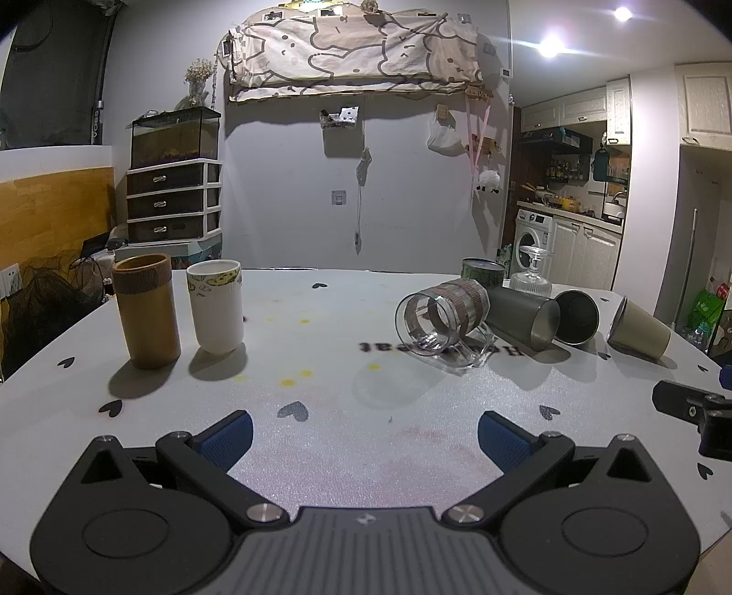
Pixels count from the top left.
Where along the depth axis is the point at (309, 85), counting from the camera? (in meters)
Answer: 0.963 m
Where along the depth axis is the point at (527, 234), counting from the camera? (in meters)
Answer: 2.792 m
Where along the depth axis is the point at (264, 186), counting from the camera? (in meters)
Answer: 1.157 m
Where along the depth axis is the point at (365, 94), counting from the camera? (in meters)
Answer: 1.002 m
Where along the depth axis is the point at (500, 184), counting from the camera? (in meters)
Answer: 1.169 m
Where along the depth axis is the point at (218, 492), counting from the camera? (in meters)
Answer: 0.066 m
